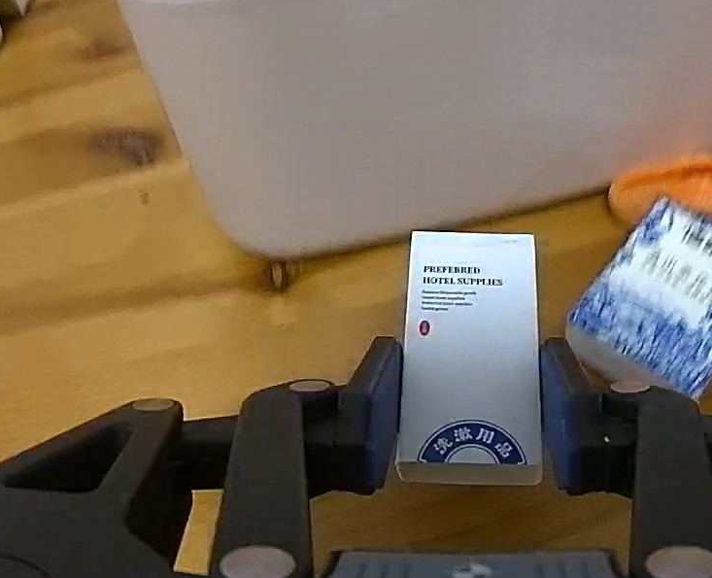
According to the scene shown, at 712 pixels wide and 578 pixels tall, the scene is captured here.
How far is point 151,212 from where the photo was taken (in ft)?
0.937

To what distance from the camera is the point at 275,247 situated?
24.6 cm

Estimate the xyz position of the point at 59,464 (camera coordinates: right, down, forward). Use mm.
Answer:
(-40, 24, 90)

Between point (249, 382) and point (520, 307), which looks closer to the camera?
point (520, 307)

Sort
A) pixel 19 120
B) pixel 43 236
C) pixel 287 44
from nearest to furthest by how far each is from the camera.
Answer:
pixel 287 44, pixel 43 236, pixel 19 120

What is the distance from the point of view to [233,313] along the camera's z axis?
0.823ft

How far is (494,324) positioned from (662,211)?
0.105 m

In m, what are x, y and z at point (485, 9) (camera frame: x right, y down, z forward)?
(0.032, -0.071, 0.172)

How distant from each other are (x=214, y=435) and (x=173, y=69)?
0.382 ft

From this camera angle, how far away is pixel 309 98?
0.624 ft

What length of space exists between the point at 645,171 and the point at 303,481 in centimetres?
19.9

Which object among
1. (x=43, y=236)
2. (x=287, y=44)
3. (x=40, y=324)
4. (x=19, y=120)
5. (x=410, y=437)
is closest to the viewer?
(x=410, y=437)

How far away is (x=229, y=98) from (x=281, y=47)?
2.3 cm

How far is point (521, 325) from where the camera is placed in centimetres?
15.0

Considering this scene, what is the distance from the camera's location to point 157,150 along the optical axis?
1.013 ft

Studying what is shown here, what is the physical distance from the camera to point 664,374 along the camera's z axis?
19.1 centimetres

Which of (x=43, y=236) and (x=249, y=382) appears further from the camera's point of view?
(x=43, y=236)

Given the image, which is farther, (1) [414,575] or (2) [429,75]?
(2) [429,75]

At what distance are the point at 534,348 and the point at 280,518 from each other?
87mm

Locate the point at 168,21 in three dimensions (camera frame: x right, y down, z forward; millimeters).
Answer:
(-48, -64, 168)

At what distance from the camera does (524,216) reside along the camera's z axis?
258 mm

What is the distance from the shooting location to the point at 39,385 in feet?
0.793

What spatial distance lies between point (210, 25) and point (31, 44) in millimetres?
279
